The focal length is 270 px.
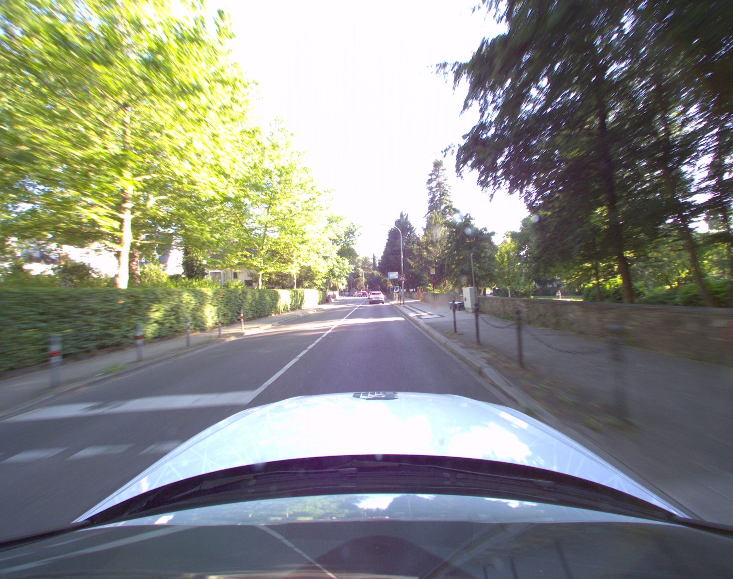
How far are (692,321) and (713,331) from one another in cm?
29

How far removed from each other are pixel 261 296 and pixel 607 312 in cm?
1722

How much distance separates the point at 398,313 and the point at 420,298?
1700 centimetres

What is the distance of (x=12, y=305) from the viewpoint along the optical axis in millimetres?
5724

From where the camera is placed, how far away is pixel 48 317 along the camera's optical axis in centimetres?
632

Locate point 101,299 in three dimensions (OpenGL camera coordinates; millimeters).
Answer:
(-7463, -312, -7591)

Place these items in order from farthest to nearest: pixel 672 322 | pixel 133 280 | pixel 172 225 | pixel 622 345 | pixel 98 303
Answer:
pixel 133 280, pixel 172 225, pixel 98 303, pixel 622 345, pixel 672 322

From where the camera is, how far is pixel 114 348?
8.16 m

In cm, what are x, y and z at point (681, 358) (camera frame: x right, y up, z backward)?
(507, -114, -448)

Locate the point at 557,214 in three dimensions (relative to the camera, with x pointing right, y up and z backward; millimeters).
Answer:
(7467, 2924, -11010)

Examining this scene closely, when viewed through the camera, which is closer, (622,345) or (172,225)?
(622,345)

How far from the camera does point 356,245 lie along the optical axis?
49.0 metres

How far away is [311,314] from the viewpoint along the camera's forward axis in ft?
73.8

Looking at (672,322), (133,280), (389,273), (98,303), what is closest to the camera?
(672,322)

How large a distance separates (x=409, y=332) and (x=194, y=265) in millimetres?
34562

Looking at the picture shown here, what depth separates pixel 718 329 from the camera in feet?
13.5

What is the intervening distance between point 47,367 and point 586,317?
12793mm

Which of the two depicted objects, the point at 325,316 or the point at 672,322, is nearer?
the point at 672,322

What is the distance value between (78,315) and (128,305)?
4.06ft

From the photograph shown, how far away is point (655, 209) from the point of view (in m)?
6.08

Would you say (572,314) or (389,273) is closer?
(572,314)

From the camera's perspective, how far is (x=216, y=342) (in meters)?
9.70

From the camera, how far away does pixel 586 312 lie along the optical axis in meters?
6.74
